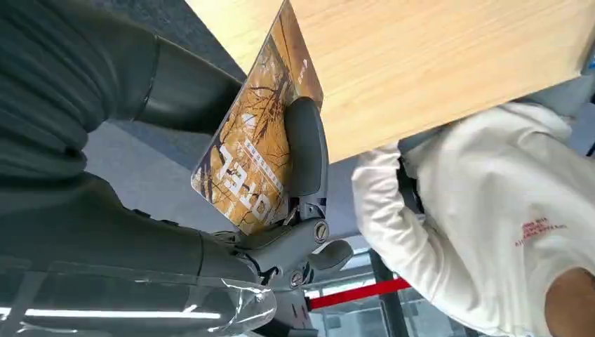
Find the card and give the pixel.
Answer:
[252,157]

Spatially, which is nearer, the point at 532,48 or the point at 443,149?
the point at 532,48

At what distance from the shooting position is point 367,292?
139.7 cm

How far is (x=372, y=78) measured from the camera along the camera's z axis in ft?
1.361

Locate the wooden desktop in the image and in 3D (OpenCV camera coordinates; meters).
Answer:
(435, 62), at (0.183, -0.144, 0.402)

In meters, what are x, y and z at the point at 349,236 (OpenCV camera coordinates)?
(0.587, 0.761, 3.494)

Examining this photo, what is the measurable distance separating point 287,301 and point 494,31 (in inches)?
40.94

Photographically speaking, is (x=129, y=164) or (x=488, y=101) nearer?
(x=488, y=101)

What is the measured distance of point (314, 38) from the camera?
13.78 inches

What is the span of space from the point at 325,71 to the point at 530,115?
0.475m

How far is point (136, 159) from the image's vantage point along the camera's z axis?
1764 millimetres

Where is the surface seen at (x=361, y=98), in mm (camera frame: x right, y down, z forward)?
(94, -107, 448)

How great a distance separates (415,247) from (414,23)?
0.433 metres

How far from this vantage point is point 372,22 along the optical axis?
340 mm

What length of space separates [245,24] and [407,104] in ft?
0.897

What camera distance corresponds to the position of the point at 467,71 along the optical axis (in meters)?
0.423

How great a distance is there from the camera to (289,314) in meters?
1.079

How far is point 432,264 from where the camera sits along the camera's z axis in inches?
23.83

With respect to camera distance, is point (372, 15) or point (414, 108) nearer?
point (372, 15)
